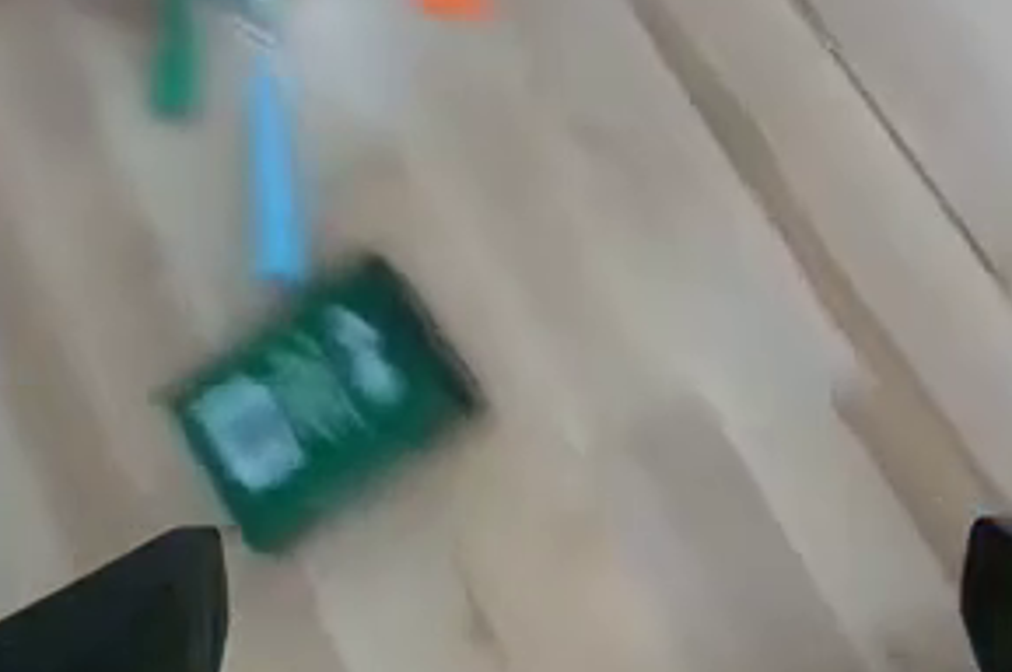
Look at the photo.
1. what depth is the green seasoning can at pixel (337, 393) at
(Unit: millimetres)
333 millimetres
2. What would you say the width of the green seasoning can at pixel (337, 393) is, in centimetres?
7.9 centimetres
